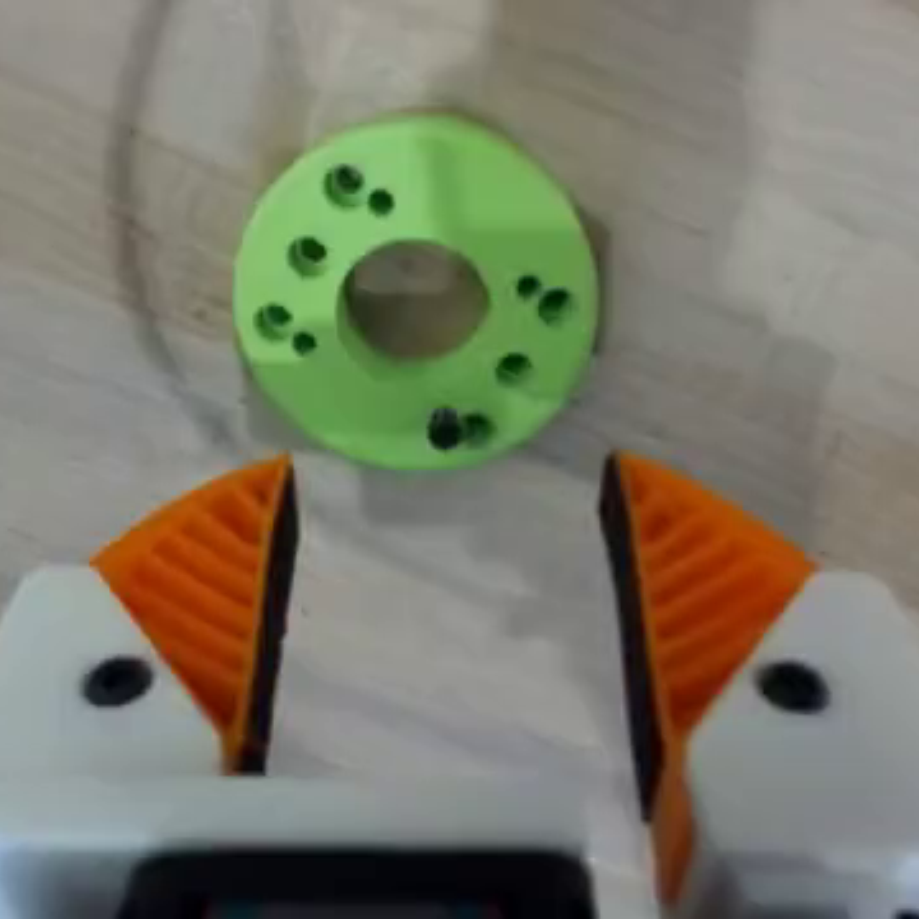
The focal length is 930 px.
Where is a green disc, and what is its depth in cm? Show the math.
Pixel: (412, 179)
Edges: (291, 168), (545, 423)
Size in pixels = √((545 − 291)² + (423 − 168)²) = 360 px
True size ≈ 8.9 cm
Depth = focal length × true size ÷ size in pixels = 930 × 8.9 ÷ 360 = 23.0 cm
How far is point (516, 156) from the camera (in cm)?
21.5
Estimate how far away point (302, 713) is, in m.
0.315
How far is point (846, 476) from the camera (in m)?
0.269
